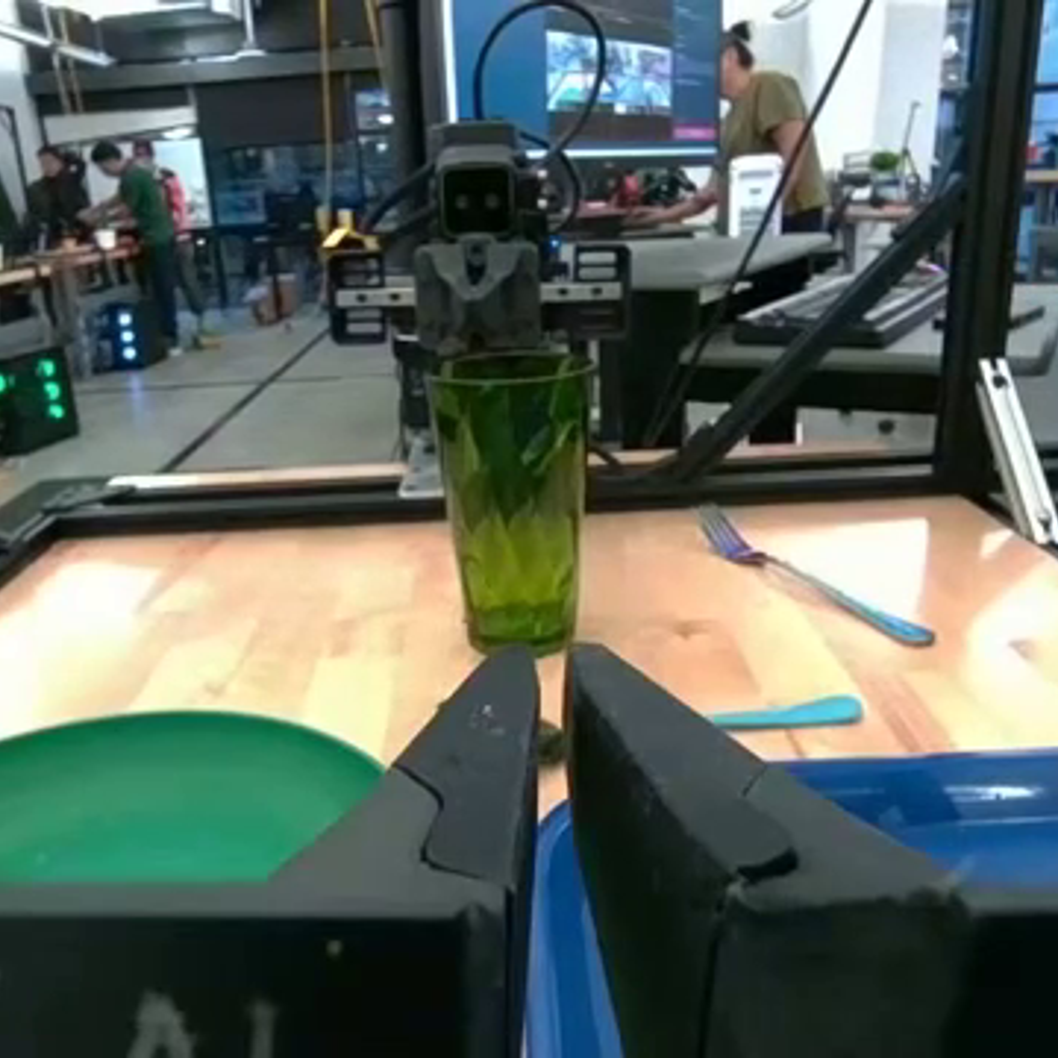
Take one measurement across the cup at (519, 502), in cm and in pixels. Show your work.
True span ≈ 7.3 cm
Endpoints: (448, 502), (583, 502)
Span in the image = 583 - 448 = 135 px
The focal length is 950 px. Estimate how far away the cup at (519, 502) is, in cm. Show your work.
Distance = focal length × true span / span in the image = 950 × 7.3 / 135 = 51.4 cm
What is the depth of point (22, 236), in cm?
515.6
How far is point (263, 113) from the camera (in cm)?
545.0
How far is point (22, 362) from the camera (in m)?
4.623
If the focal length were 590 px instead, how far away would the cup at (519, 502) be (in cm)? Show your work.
Distance = focal length × true span / span in the image = 590 × 7.3 / 135 = 31.9 cm
